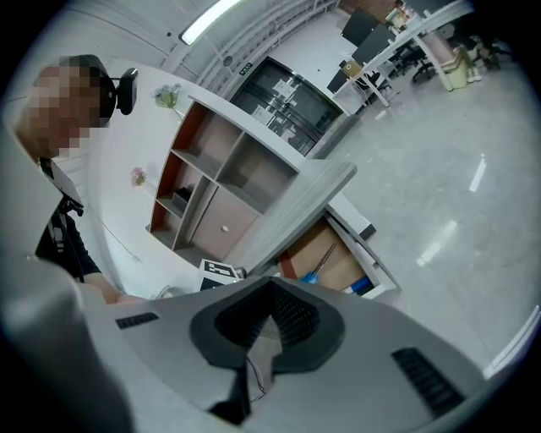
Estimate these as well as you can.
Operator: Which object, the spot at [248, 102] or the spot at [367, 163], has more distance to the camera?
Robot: spot at [248, 102]
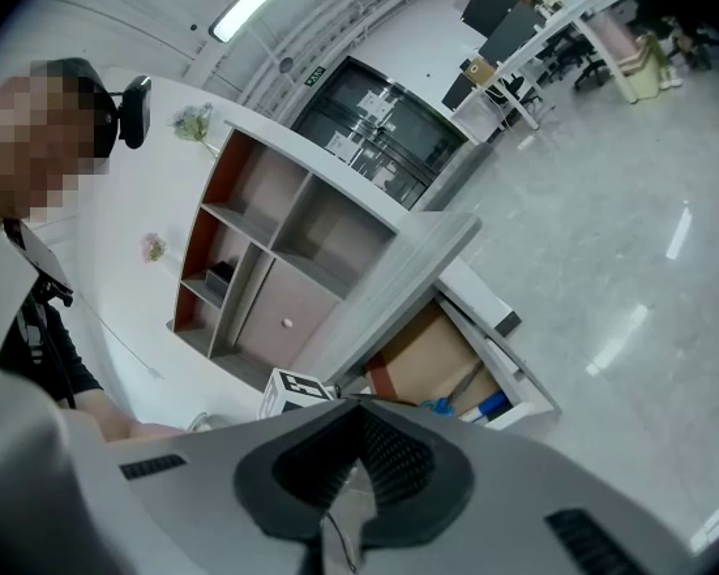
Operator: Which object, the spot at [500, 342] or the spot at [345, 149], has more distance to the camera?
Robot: spot at [345, 149]
